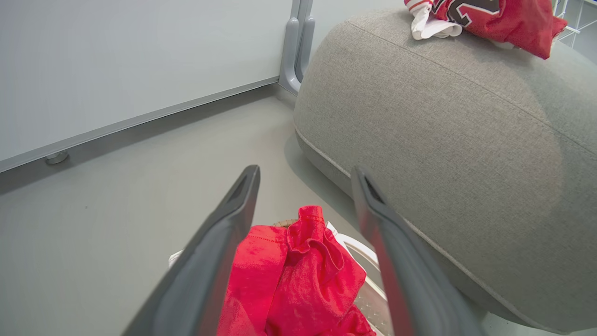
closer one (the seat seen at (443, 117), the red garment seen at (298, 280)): the red garment
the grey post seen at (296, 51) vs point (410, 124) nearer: point (410, 124)
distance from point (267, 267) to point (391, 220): 19.2 centimetres
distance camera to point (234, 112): 63.4 centimetres
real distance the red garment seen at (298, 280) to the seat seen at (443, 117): 25.3 centimetres
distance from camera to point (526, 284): 27.0 centimetres
